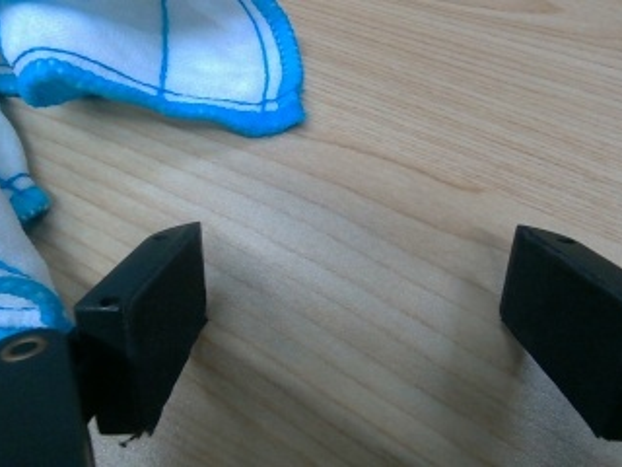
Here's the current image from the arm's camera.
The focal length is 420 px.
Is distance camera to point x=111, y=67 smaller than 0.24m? Yes.
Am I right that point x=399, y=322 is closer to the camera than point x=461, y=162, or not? Yes.
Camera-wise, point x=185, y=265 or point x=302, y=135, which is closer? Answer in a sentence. In the depth comparison of point x=185, y=265 and point x=302, y=135, the closer one is point x=185, y=265.
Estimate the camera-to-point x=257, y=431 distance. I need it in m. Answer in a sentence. From the viewpoint of this photo, point x=257, y=431 is 0.090m away.
